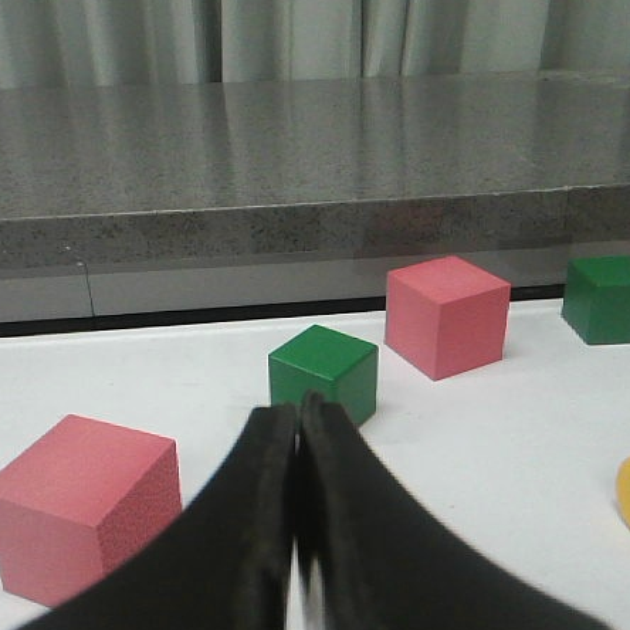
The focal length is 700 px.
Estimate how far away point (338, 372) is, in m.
0.393
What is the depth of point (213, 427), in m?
0.427
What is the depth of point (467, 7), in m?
1.018
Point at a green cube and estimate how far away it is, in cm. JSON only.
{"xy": [328, 362], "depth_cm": 40.3}
